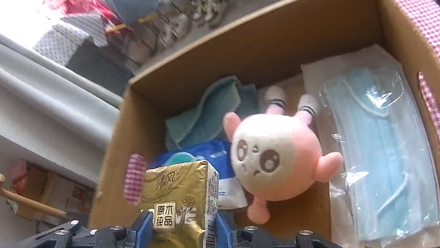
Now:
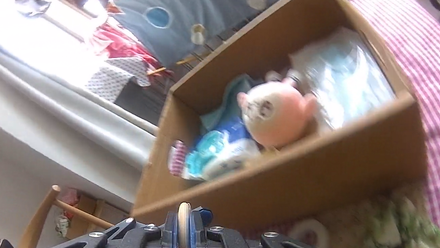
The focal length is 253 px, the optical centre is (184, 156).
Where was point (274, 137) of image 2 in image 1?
[271, 194]
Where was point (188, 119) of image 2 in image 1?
[149, 123]
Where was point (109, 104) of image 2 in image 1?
[63, 69]
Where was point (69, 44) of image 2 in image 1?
out of view
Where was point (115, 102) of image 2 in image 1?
[68, 65]
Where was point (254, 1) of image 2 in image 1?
out of view
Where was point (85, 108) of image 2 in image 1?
[34, 74]
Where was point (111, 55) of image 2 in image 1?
[67, 10]
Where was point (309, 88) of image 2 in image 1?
[326, 125]
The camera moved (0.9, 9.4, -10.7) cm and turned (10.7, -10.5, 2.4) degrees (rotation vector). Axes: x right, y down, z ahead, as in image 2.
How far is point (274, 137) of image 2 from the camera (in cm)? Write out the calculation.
Same point in image 1: (271, 194)
Lens distortion: too large to triangulate
Estimated depth ≈ 30.0 cm
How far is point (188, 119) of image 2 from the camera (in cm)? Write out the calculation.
Same point in image 1: (149, 123)
Lens distortion: small
Without the rotation = (149, 123) rotated by (-10.7, 10.5, -2.4) degrees = (195, 171)
Shift in y = 171 − 119 = 52 px
Pixels from centre = 171 − 156 = 15 px
Depth = (focal length × move down − pixels from centre × move ahead) ÷ shift = (253 × 9.4 − 15 × (-10.7)) ÷ 52 = (2378.2 − (-160.5)) ÷ 52 = 2538.7 ÷ 52 = 48.8 cm
